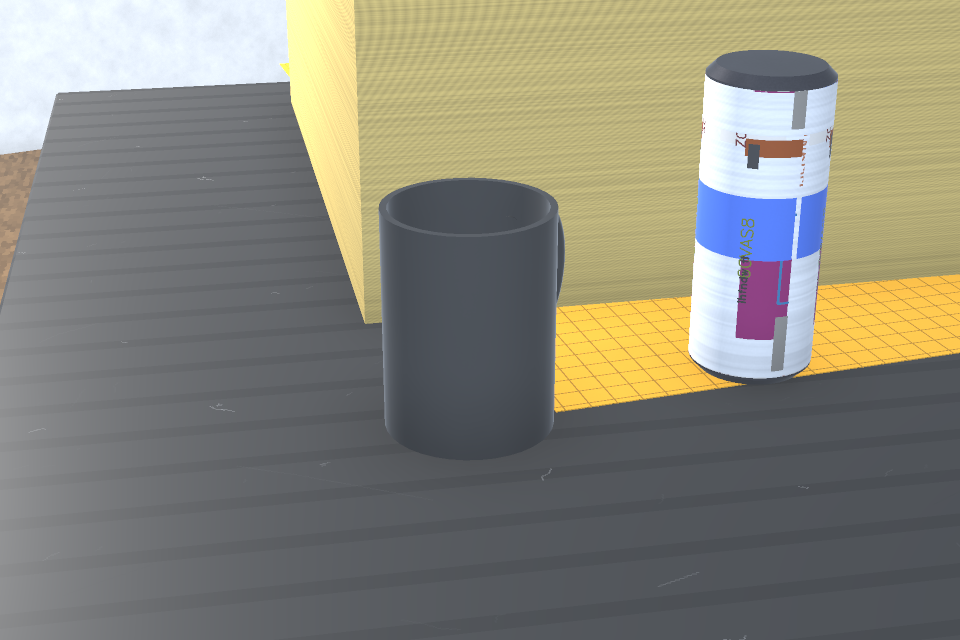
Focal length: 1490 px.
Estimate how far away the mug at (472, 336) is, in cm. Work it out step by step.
Physical size ≈ 11.4 cm
Edge pixels: (472, 178), (472, 459)
Size in the image = 459 - 178 = 281 px
Depth = focal length × physical size / size in the image = 1490 × 11.4 / 281 = 60.4 cm
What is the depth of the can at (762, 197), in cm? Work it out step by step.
Physical size ≈ 13.9 cm
Edge pixels: (749, 383), (773, 50)
Size in the image = √((773 - 749)² + (383 - 50)²) = 334 px
Depth = focal length × physical size / size in the image = 1490 × 13.9 / 334 = 62.0 cm
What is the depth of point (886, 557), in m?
0.513
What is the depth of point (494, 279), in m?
0.547
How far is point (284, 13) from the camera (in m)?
3.304
